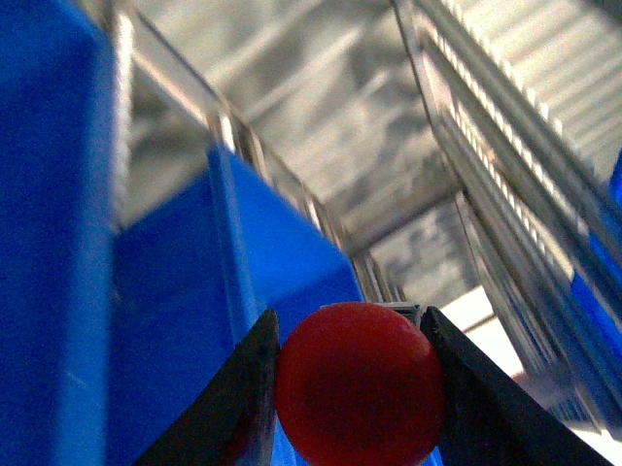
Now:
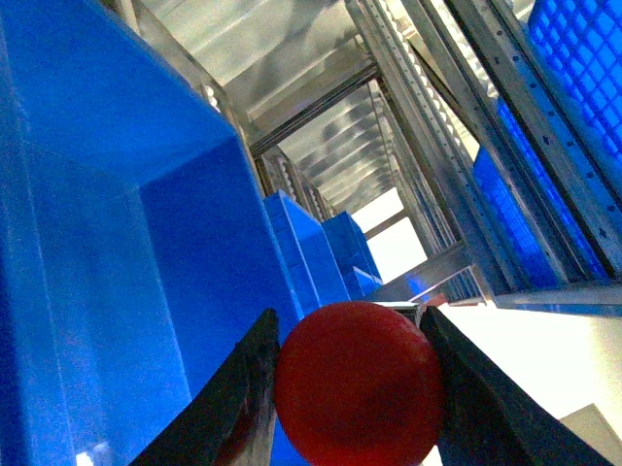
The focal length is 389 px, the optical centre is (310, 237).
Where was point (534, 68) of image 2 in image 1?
[621, 216]
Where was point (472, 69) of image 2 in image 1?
[560, 202]
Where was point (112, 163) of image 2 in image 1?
[249, 285]
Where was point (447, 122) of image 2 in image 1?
[538, 239]
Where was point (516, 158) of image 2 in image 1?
[615, 287]
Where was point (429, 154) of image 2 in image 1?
[520, 268]
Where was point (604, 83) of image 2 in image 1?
out of view
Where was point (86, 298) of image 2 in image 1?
hidden
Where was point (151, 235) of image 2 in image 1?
hidden
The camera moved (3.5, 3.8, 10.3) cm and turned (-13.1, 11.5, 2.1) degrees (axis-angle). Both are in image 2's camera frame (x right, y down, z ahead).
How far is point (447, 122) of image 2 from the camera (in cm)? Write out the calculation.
Match in image 1: (538, 239)
Lens distortion: small
Without the rotation = (538, 239) rotated by (13.1, -11.5, -2.1) degrees = (446, 146)
Parallax in y = 146 - 122 = 24 px
Pixels from centre = 146 - 237 = -91 px
Depth = (focal length * move down - pixels from centre * move ahead) / parallax = (389 * 3.8 - (-91) * 10.3) / 24 = (1478.2 - (-937.3)) / 24 = 2415.5 / 24 = 100.6 cm
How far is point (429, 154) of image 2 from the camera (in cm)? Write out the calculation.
Match in image 1: (520, 268)
Lens distortion: small
Without the rotation = (520, 268) rotated by (13.1, -11.5, -2.1) degrees = (429, 174)
Parallax in y = 174 - 154 = 20 px
Pixels from centre = 174 - 237 = -63 px
Depth = (focal length * move down - pixels from centre * move ahead) / parallax = (389 * 3.8 - (-63) * 10.3) / 20 = (1478.2 - (-648.9)) / 20 = 2127.1 / 20 = 106.4 cm
